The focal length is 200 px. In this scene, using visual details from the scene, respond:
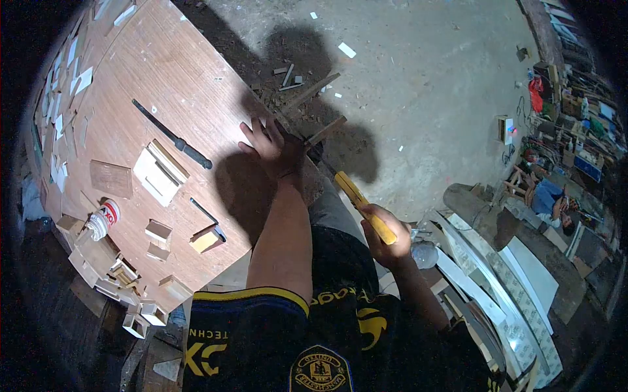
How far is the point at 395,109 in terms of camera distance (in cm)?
118.8

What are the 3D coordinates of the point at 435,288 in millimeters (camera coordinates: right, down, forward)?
(1199, 928, 1800)

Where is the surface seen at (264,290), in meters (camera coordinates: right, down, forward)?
(-0.065, 0.096, 0.198)

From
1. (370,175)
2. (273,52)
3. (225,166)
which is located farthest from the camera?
(370,175)

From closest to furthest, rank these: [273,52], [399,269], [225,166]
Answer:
1. [399,269]
2. [225,166]
3. [273,52]

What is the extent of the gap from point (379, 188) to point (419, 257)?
77.2cm

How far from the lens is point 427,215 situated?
5.747 ft

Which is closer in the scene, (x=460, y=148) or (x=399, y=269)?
(x=399, y=269)

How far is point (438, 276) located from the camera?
174.9cm

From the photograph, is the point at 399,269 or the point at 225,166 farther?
the point at 225,166

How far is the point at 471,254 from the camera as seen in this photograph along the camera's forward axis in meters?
1.654

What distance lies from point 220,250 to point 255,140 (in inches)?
14.18

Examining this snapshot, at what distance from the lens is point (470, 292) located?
1.575m

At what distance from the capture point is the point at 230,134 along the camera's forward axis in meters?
0.399

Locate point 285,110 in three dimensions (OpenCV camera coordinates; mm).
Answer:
(-227, -532, 1057)

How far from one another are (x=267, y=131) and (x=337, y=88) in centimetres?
88.5

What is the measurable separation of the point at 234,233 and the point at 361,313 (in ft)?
1.374

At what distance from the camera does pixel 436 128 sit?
1.335m

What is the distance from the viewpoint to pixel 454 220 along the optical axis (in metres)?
1.827

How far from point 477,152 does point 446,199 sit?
24.50 inches

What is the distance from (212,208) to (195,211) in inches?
2.16

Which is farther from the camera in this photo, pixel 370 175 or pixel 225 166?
pixel 370 175

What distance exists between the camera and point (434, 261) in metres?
1.785
